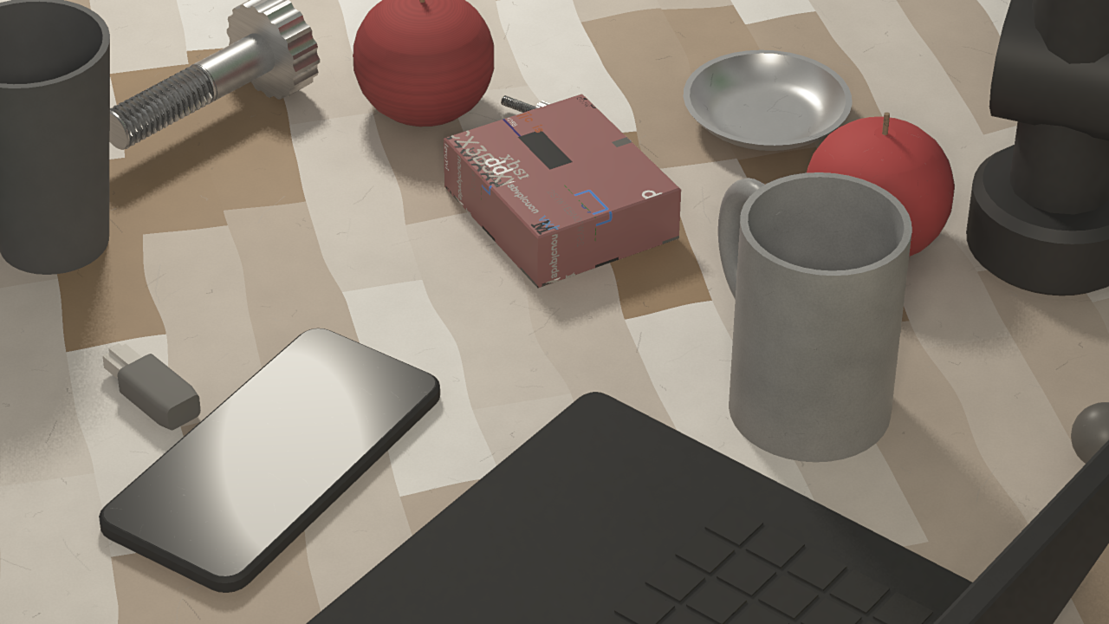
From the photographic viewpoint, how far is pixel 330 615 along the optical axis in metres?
0.989

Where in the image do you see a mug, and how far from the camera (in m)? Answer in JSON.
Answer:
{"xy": [810, 319], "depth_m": 1.029}

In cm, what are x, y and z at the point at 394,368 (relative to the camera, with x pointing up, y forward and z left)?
(-2.3, 110.5, 6.6)

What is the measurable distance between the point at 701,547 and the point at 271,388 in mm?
196

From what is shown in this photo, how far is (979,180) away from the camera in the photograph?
3.827 ft

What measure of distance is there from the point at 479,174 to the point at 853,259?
18.3 cm

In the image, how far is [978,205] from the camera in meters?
1.158

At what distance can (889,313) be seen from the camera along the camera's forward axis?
1.041 metres

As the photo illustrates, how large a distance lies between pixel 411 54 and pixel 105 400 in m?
0.223

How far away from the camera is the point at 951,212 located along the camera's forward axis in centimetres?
120.4

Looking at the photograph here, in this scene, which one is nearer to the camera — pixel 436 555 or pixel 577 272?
pixel 436 555

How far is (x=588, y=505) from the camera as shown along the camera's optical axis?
103.6 cm

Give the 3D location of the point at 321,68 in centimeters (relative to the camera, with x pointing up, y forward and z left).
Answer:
(11.6, 129.1, 11.2)

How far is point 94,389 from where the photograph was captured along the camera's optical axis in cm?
110.6

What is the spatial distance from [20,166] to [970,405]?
40.5 cm

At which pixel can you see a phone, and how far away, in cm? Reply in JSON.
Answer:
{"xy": [269, 459], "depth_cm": 106.1}

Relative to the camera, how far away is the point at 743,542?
3.349 ft

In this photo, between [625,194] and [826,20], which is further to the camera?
[826,20]

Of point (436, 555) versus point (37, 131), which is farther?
point (37, 131)
